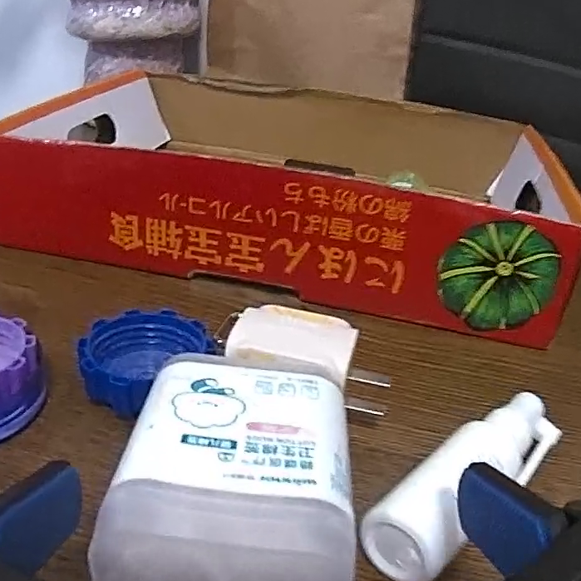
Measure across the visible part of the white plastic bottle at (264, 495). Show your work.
Actual span: about 6.2 cm
Opposite edges: (105, 494), (351, 497)
Span in pixels = sqrt((351 - 105)^2 + (497 - 494)^2) = 246 px
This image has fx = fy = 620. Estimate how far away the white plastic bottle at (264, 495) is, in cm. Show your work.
Depth = focal length * actual span / span in pixels = 620 * 6.2 / 246 = 15.6 cm
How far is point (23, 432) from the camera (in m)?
0.216
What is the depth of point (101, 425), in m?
0.224
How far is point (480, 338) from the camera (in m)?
0.297
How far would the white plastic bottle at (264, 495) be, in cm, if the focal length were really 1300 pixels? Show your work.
Depth = focal length * actual span / span in pixels = 1300 * 6.2 / 246 = 32.8 cm
